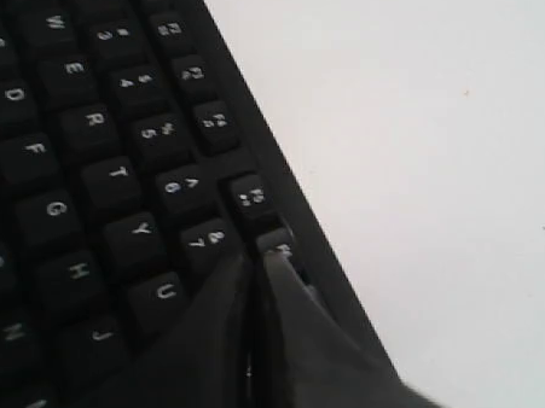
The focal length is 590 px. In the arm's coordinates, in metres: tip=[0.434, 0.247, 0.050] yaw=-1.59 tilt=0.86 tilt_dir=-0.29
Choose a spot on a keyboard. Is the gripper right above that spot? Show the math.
Keyboard: pixel (68, 147)
Going straight down, the gripper lands at: (175, 370)
Offset right in the picture ≈ -0.040 m
Offset up in the picture ≈ 0.056 m
Picture right, in the arm's axes = (cos(yaw), sin(yaw)) = (cos(-1.59), sin(-1.59)) = (-0.019, -1.000)
Picture up, in the arm's axes = (-sin(yaw), cos(yaw)) = (1.000, -0.019)
Move = offset right * picture right + offset up * picture up = -0.040 * (-0.019, -1.000) + 0.056 * (1.000, -0.019) = (0.057, 0.039) m
Target = tip + move = (0.434, 0.247) + (0.057, 0.039) = (0.491, 0.286) m
Length of the move = sqrt(0.057^2 + 0.039^2) = 0.069 m
Lined up (within 0.02 m)? 0.069 >= 0.02, so no
